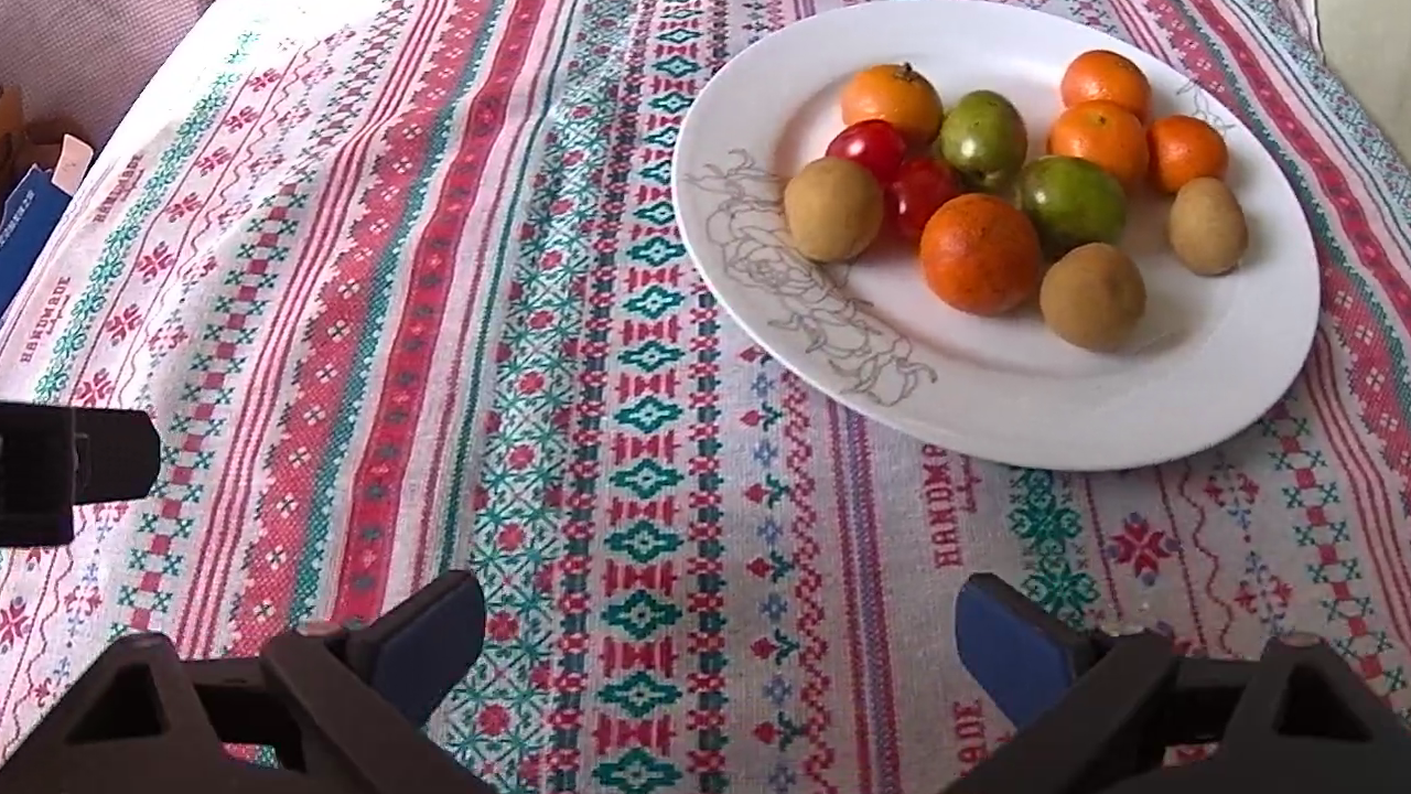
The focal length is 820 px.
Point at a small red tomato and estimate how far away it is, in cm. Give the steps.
Pixel: (869, 143)
Edges: (842, 130), (902, 164)
Span in the image = √((902 - 842)² + (164 - 130)²) = 69 px
True span ≈ 1.9 cm
Depth = focal length × true span / span in the image = 820 × 1.9 / 69 = 22.6 cm
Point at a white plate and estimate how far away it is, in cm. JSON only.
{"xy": [1003, 392], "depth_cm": 18.7}
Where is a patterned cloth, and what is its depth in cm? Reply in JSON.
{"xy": [378, 257], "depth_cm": 23.4}
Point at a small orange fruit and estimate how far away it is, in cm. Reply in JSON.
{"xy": [1186, 148], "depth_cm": 21.2}
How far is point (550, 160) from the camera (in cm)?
25.4
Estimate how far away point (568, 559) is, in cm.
17.8
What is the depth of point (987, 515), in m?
0.176
